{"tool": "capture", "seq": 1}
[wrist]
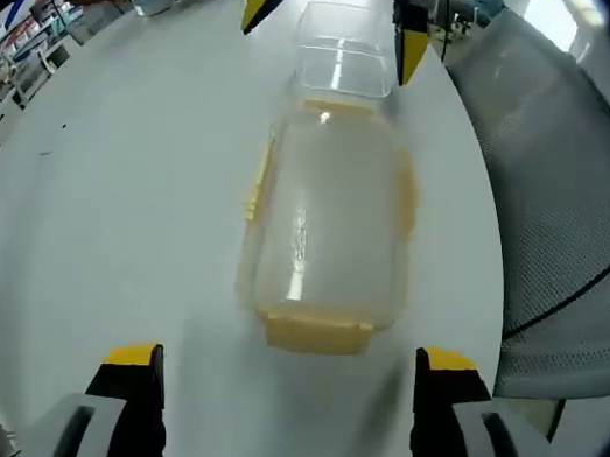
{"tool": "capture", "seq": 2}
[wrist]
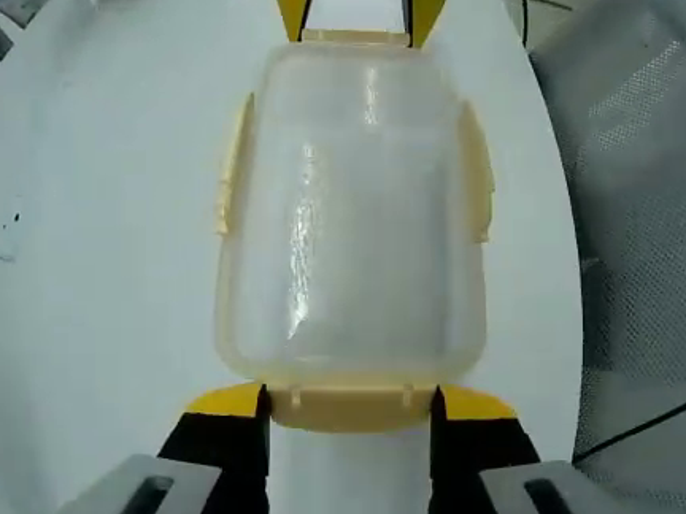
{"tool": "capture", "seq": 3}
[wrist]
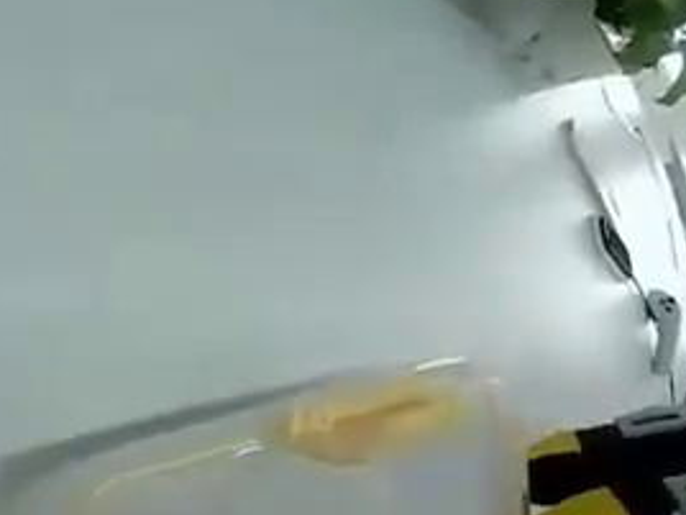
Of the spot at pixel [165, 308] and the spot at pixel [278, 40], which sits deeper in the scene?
The spot at pixel [278, 40]
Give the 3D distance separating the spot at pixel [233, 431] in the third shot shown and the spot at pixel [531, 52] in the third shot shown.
52.2 cm
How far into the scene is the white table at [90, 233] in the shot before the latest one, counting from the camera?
25.2 cm
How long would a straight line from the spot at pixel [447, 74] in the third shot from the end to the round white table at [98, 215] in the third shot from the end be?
47.1 cm
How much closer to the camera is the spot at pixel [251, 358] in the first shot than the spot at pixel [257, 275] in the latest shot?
8.2 cm
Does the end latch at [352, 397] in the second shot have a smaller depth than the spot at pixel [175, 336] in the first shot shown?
Yes
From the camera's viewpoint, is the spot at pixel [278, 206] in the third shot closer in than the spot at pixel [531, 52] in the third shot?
Yes
